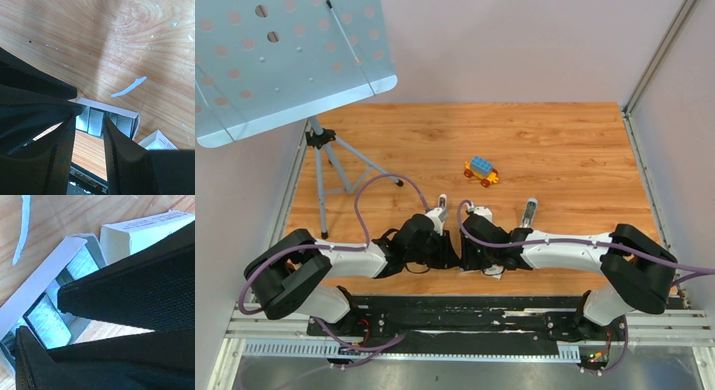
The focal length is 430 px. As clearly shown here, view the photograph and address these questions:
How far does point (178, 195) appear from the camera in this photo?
234mm

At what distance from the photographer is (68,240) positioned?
17.3 centimetres

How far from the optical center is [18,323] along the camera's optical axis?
0.150m

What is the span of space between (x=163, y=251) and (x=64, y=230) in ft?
0.178

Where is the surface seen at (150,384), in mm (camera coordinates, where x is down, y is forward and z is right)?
(24, 118, 13)

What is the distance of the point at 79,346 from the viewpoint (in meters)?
0.133

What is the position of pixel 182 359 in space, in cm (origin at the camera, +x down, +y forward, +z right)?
(1.5, 10.7, 1.9)

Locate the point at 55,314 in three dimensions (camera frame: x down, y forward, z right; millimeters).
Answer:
(8, 163, -16)

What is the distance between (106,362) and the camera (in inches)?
4.78

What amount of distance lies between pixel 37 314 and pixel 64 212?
0.147 ft

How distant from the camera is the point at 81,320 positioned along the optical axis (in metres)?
0.176

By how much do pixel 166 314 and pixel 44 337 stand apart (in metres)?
0.043

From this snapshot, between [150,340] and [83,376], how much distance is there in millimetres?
20

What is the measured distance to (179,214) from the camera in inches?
8.72

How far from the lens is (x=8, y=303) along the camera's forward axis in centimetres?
15.8

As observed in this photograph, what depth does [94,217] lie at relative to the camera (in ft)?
0.617
